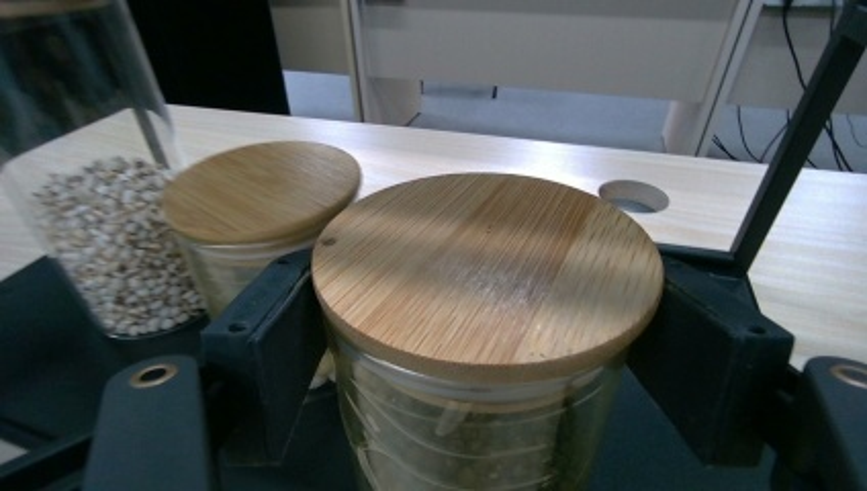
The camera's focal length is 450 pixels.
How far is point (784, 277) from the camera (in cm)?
27.8
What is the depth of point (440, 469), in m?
0.078
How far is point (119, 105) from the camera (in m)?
0.156
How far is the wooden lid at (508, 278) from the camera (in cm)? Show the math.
Actual span ≈ 6.1 cm
Edge pixels: (313, 278), (661, 278)
Span in the image = 661 − 313 = 348 px
Distance = focal length × actual span / span in the image = 450 × 6.1 / 348 = 7.9 cm
